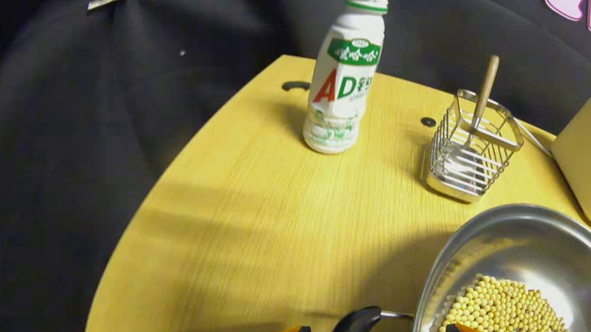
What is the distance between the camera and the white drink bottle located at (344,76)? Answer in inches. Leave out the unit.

9.2

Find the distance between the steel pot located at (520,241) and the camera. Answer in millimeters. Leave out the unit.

179

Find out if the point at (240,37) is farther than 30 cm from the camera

Yep.

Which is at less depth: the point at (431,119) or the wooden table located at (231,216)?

wooden table located at (231,216)

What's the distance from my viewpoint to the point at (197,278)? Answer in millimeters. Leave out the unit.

182

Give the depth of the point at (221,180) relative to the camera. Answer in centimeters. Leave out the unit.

25.8

